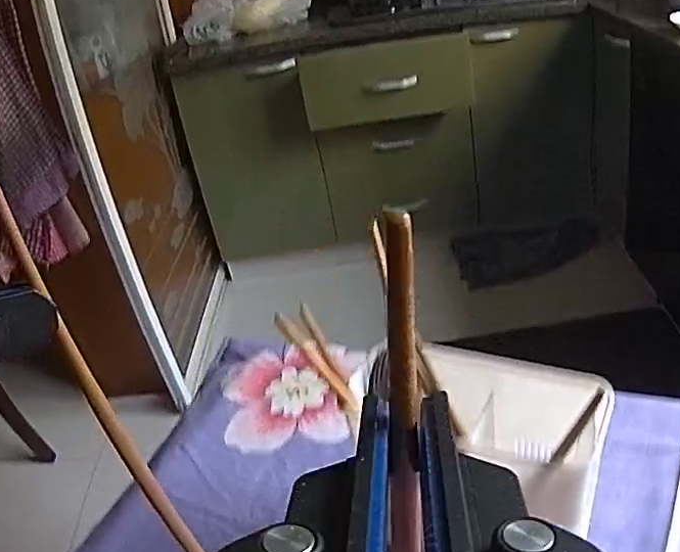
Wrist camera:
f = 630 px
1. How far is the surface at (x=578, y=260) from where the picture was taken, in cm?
191.7
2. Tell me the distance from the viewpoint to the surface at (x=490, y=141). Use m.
1.863
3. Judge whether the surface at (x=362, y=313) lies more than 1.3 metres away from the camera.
Yes.
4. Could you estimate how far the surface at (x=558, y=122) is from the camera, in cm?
181.4
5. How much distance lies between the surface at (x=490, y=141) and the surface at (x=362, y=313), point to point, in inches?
25.8
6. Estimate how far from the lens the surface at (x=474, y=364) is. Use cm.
35.5
